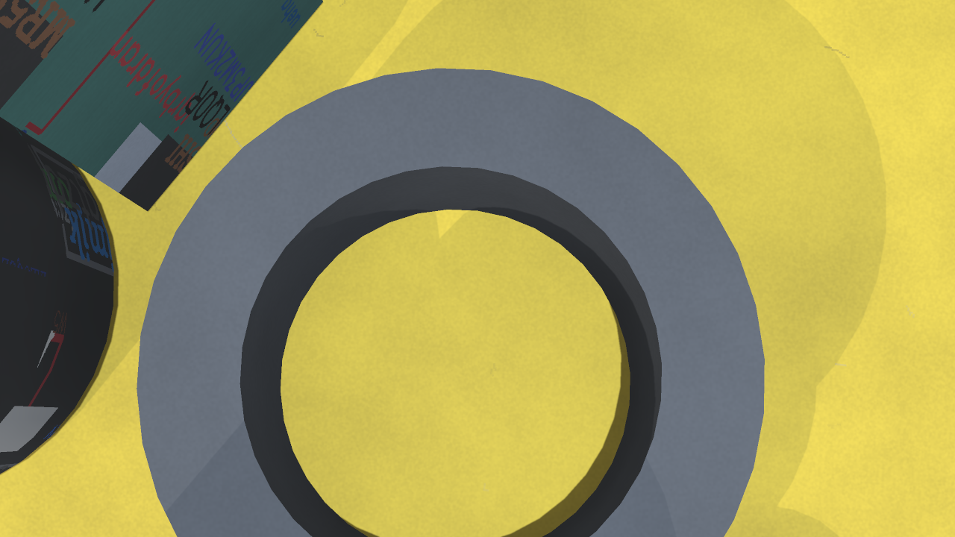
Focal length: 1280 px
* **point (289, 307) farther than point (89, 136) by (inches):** 1.6
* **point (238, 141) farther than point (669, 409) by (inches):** 2.2
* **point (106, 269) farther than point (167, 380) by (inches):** 1.5
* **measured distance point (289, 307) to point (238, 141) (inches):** 1.7
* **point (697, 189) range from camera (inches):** 9.3
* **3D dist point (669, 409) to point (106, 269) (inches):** 4.8
